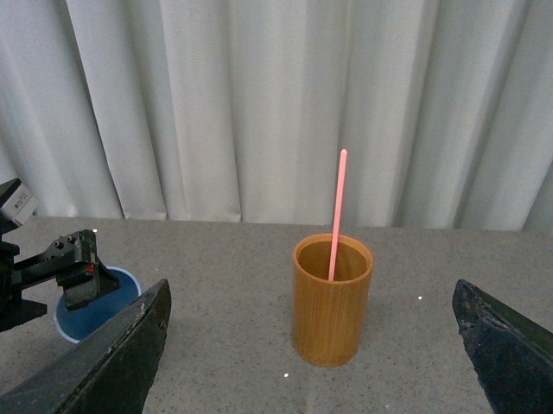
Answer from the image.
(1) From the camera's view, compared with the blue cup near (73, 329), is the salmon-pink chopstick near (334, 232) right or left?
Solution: right
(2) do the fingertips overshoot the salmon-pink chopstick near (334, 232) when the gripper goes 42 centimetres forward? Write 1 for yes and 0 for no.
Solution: 1
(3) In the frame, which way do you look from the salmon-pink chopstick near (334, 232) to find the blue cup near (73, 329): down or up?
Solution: down
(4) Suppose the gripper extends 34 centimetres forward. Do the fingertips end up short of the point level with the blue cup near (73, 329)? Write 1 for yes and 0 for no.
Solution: 0
